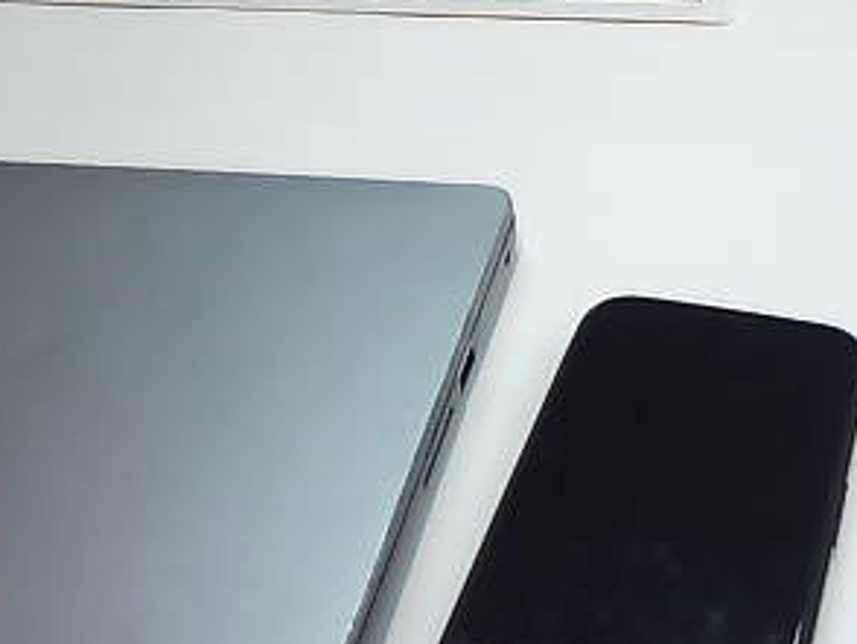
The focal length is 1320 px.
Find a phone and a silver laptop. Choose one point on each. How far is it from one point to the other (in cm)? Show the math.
Phone: at (654, 558), depth ≈ 31.4 cm
Silver laptop: at (65, 453), depth ≈ 34.2 cm
Difference across the image ≈ 15.2 cm
Depth difference = 34.2 − 31.4 = 2.8 cm
Straight-line distance = √(difference across the image² + depth difference²) = √(15.2² + 2.8²) = 15.5 cm
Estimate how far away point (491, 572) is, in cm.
31.5
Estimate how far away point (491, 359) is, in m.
0.38
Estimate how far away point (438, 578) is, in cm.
32.6
